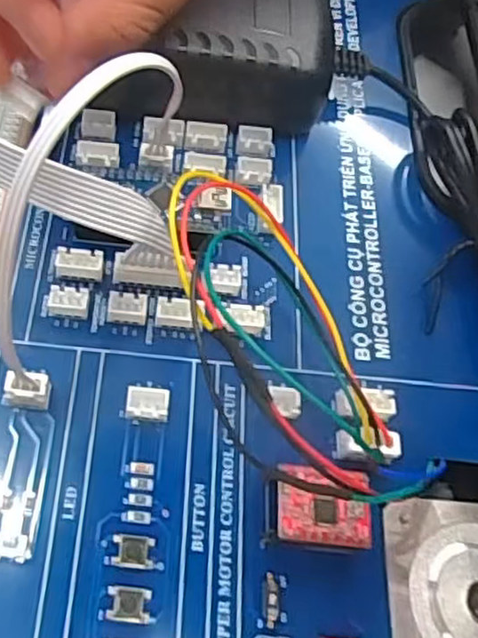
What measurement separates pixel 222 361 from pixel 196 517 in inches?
1.51

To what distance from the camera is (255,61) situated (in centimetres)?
18.7

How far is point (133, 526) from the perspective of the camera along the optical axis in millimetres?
171

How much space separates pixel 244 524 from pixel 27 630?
5.4 centimetres

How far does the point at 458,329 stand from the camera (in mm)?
203

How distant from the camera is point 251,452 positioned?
18.2 cm

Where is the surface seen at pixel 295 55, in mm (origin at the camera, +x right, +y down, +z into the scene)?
(17, -78, 189)

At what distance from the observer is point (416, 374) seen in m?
0.197

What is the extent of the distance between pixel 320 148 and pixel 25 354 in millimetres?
113

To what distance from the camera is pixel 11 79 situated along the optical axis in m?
0.161

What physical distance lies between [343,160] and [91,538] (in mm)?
132

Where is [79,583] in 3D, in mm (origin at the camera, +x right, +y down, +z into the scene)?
(-38, 58, 166)

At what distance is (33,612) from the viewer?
16.3 cm

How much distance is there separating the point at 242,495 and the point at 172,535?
1.9 centimetres

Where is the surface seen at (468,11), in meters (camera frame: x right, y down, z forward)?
(0.087, -0.118, 0.249)

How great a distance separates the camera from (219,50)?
0.184 m

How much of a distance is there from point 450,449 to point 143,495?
80 mm

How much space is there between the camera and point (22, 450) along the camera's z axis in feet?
0.562
